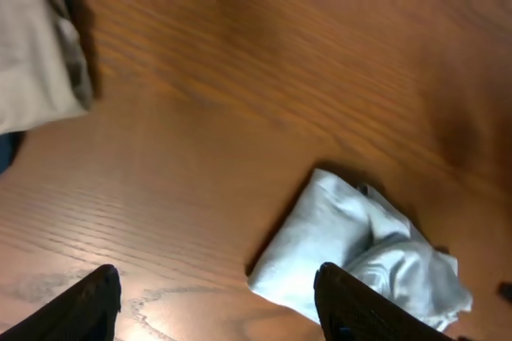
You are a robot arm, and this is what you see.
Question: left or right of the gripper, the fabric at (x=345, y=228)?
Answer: right

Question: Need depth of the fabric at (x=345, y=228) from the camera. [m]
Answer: 0.299 metres

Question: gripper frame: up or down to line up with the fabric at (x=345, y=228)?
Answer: down

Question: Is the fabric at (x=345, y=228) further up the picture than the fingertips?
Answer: yes

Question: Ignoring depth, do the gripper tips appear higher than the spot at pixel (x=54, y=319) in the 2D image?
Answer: yes

